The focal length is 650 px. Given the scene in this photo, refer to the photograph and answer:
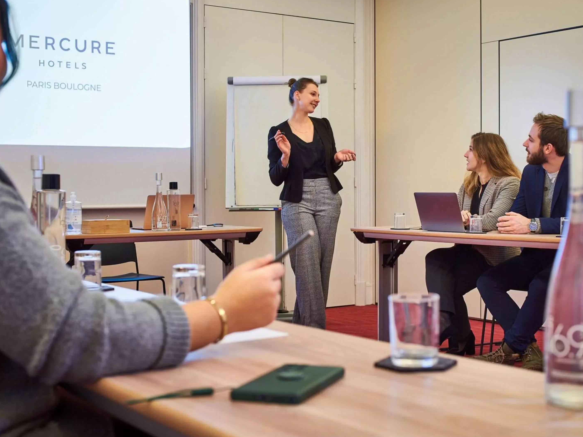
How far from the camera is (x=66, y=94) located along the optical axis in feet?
14.7

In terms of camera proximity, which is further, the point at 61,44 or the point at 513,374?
the point at 61,44

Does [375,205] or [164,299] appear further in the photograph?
[375,205]

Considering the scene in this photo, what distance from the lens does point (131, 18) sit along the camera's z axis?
471 cm

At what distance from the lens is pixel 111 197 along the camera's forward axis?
187 inches

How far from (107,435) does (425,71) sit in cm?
509

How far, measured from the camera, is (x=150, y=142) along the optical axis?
15.9ft

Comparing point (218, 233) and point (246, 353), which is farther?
point (218, 233)

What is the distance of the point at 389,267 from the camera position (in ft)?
11.7

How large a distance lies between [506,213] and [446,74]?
255cm

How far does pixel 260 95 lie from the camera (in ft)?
16.7

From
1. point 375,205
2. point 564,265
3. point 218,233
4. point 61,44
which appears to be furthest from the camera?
point 375,205

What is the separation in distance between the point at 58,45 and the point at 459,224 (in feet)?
9.79

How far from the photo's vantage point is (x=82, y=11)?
4.52m

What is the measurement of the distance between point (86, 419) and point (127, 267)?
418cm

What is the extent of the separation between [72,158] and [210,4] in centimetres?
164

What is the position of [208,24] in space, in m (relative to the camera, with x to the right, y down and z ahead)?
(-0.65, -1.53, 5.13)

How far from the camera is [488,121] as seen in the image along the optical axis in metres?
4.98

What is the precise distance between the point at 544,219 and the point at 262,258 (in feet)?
7.59

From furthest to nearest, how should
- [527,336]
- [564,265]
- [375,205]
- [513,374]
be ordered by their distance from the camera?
[375,205]
[527,336]
[513,374]
[564,265]

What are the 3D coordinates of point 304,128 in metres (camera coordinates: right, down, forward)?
(0.08, -0.57, 4.18)

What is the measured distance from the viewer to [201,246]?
5.16 m

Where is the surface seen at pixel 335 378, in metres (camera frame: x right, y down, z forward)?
(0.05, 0.18, 0.74)
